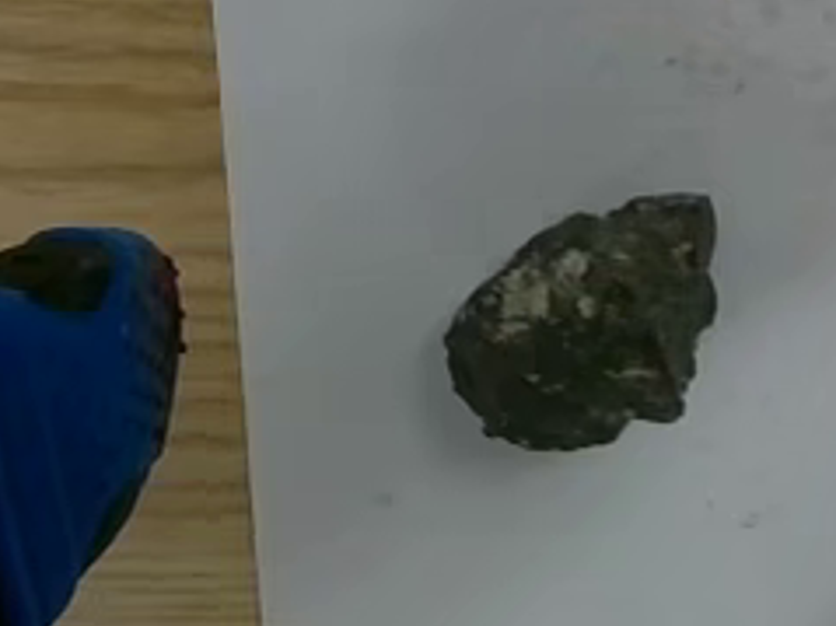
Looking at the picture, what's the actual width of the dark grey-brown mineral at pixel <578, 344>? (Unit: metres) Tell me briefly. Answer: Close to 0.027 meters.
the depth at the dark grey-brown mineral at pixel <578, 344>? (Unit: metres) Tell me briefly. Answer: Depth: 0.129 meters.
